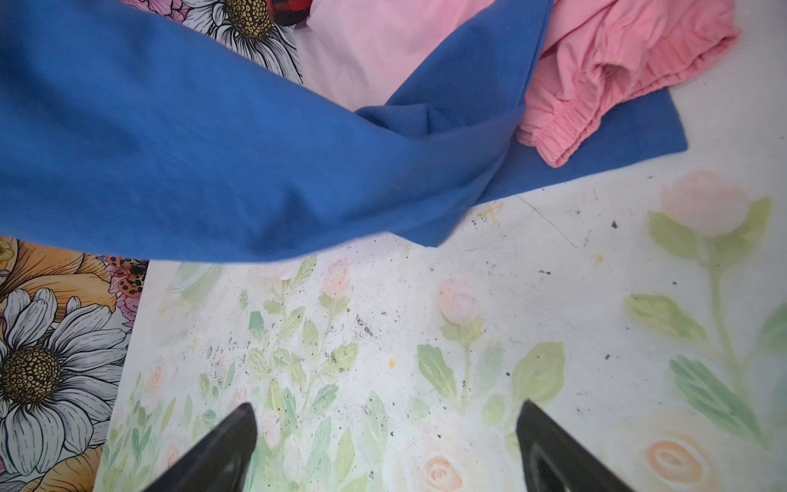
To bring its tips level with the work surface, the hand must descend 17 centimeters.
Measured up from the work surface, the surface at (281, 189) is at 17 centimeters.
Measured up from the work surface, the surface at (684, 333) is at 0 centimeters.
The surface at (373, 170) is 14 centimeters above the work surface.
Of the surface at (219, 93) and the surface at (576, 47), the surface at (219, 93) is higher.
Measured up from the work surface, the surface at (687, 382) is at 0 centimeters.
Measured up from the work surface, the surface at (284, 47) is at 5 centimeters.
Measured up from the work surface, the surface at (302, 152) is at 17 centimeters.
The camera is 26 centimeters above the work surface.
